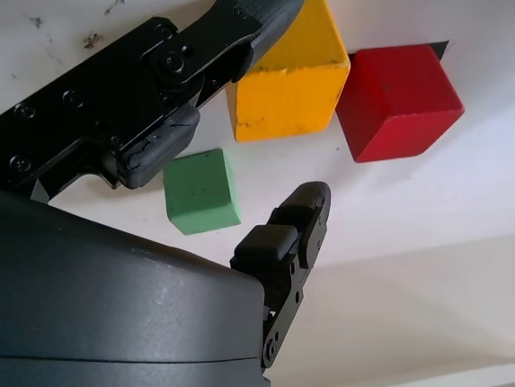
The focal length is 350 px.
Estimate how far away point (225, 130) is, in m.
0.255
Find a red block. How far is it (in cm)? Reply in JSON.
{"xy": [400, 102], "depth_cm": 18.8}
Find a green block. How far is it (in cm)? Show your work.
Pixel: (202, 205)
Endpoints: (192, 156), (207, 231)
Size in the image = √((207 - 192)² + (231 - 156)²) = 76 px
Real size ≈ 6.0 cm
Depth = focal length · real size / size in the image = 350 · 6.0 / 76 = 27.6 cm
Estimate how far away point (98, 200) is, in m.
0.319
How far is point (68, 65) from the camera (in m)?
0.181
